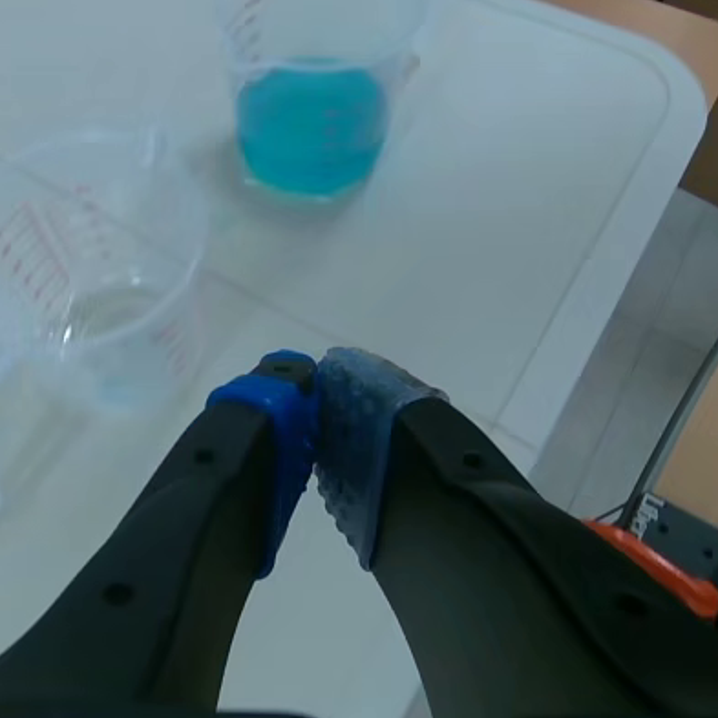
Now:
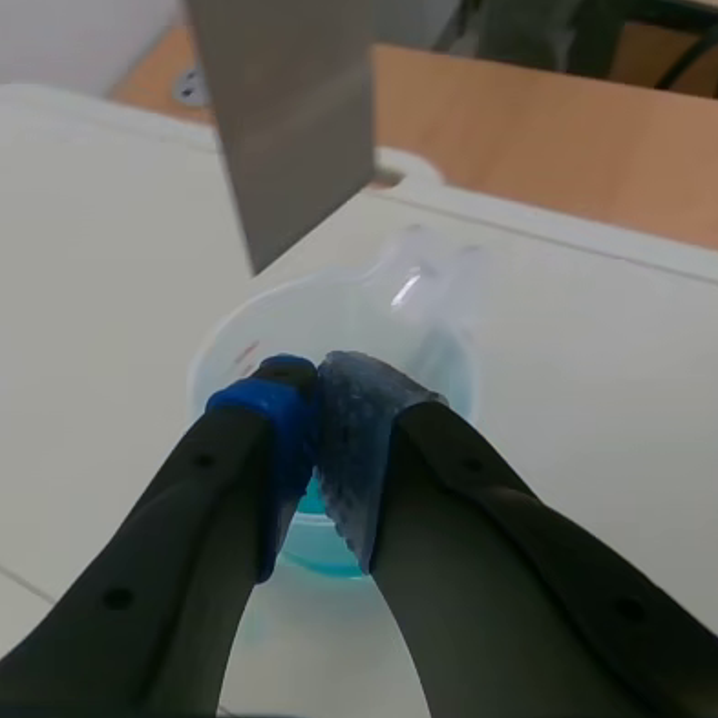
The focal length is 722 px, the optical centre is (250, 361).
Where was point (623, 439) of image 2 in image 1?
[529, 136]
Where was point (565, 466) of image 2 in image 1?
[483, 148]
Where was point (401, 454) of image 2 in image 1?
on the gripper
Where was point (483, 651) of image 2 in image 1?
on the gripper
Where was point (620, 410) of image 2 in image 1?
[530, 118]
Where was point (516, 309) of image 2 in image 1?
[464, 49]
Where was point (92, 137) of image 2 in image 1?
out of view
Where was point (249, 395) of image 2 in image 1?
on the gripper
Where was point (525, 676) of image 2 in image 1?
on the gripper
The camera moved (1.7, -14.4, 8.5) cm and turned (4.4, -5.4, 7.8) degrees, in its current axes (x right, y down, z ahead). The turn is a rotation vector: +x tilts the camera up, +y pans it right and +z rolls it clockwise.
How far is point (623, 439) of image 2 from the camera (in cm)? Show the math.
In image 1: (529, 136)
Lens distortion: small
With the camera's turn undone = (529, 136) rotated by (-4.4, 5.4, -7.8) degrees = (572, 147)
Parallax in y = 147 - 439 = -292 px
Pixels from centre = 147 - 361 = -214 px
Depth = (focal length * move down - pixels from centre * move ahead) / parallax = (722 * (-14.4) - (-214) * 8.5) / (-292) = (-10396.8 - (-1819)) / (-292) = -8577.8 / (-292) = 29.4 cm
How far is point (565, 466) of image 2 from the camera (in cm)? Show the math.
In image 1: (483, 148)
Lens distortion: small
With the camera's turn undone = (483, 148) rotated by (-4.4, 5.4, -7.8) degrees = (526, 166)
Parallax in y = 166 - 466 = -300 px
Pixels from centre = 166 - 361 = -195 px
Depth = (focal length * move down - pixels from centre * move ahead) / parallax = (722 * (-14.4) - (-195) * 8.5) / (-300) = (-10396.8 - (-1657.5)) / (-300) = -8739.3 / (-300) = 29.1 cm
